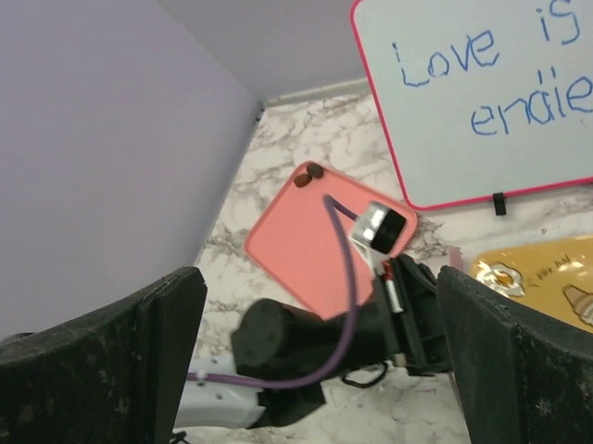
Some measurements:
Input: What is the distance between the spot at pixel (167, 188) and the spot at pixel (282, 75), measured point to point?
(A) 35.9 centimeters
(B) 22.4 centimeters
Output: (A)
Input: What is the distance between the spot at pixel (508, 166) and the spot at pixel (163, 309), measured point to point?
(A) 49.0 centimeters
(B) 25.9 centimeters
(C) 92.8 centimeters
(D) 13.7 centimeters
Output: (A)
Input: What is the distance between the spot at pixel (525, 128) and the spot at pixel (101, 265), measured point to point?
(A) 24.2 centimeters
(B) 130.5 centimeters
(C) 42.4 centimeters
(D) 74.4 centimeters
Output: (D)
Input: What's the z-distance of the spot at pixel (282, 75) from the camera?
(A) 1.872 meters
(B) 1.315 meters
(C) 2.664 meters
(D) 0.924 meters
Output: (D)
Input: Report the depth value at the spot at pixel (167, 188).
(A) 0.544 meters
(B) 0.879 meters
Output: (B)
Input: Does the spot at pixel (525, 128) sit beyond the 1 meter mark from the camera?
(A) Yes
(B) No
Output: (B)
